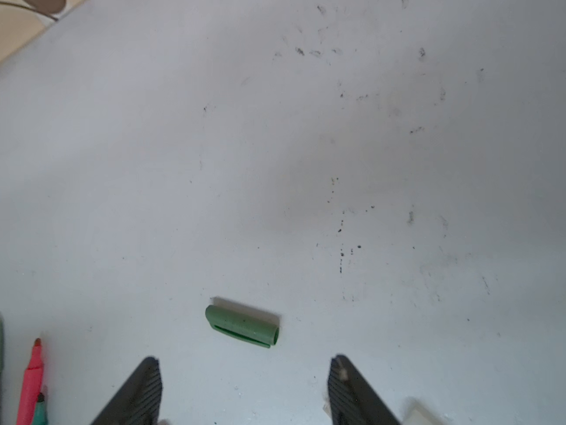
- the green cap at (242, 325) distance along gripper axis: 9.4 centimeters.
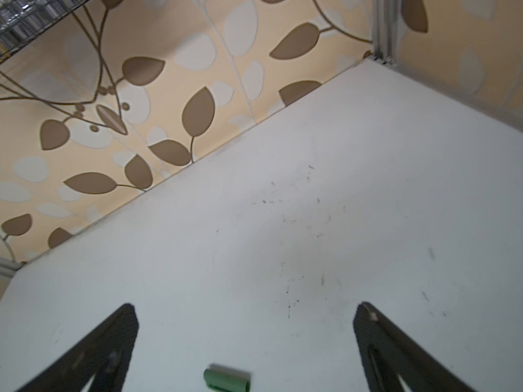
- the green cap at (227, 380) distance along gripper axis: 6.8 centimeters.
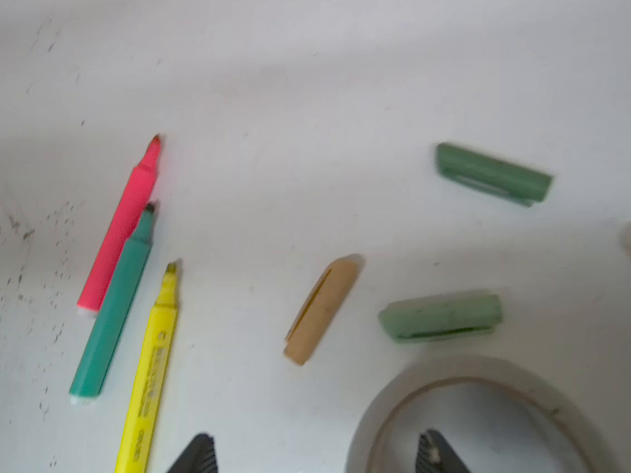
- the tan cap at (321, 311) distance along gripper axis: 9.9 centimeters.
